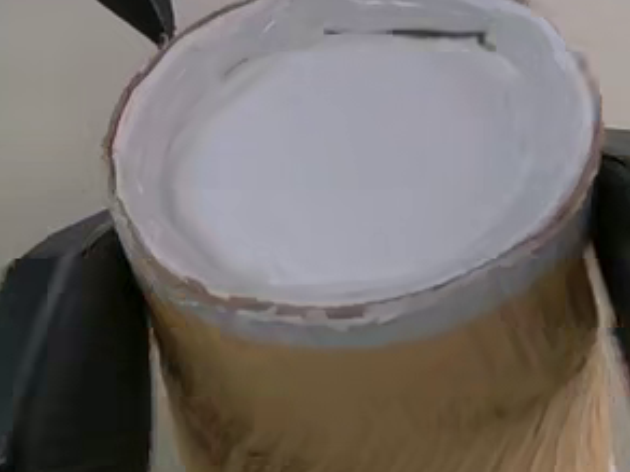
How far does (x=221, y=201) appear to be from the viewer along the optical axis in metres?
0.09

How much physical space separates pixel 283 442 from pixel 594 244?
0.04m

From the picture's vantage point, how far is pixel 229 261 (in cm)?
7.9

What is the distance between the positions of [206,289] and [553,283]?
0.03 meters

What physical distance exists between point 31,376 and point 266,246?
0.02 m

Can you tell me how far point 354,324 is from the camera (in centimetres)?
7.3

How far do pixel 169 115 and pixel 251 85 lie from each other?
1.0 cm

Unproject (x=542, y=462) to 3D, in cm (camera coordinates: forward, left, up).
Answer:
(8.9, -2.3, -2.3)

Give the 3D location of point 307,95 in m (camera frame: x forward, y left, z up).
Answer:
(0.094, 0.001, 0.016)

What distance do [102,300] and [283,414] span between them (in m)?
0.02

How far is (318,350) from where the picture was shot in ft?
0.24

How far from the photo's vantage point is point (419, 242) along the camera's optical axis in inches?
3.05

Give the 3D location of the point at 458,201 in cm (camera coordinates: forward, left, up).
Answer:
(8.1, -1.3, 0.3)

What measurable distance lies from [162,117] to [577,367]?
1.99 inches

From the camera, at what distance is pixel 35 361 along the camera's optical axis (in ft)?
0.23

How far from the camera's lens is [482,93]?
9.0 centimetres

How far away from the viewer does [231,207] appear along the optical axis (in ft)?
0.28

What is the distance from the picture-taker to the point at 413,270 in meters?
0.07
